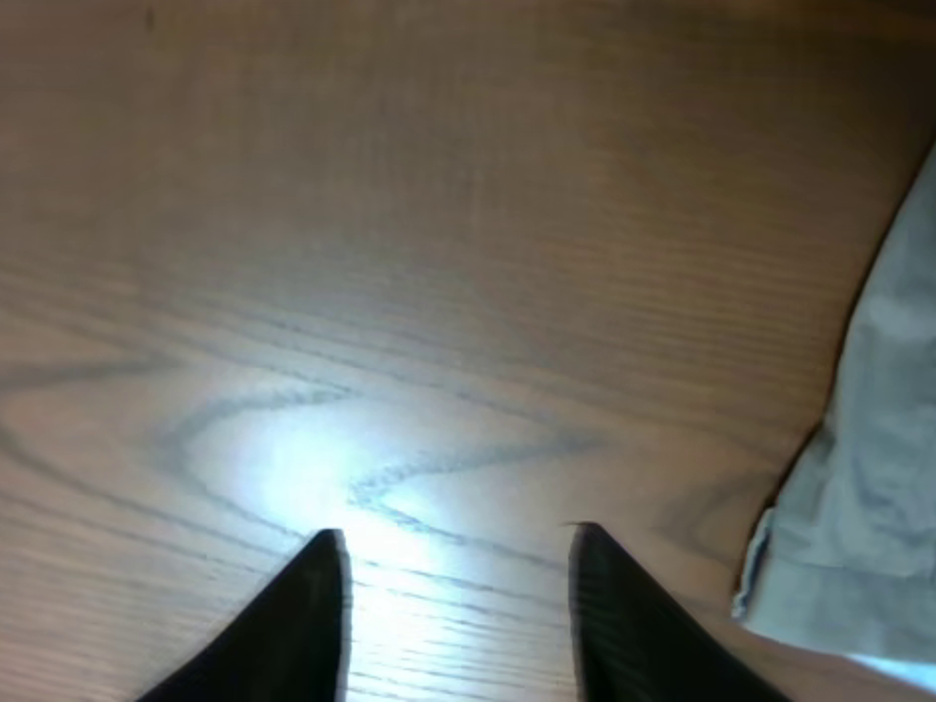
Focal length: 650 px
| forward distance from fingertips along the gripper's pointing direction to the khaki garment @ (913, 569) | 137 millimetres |
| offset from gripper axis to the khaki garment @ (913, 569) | Right by 194 millimetres; down by 130 millimetres |
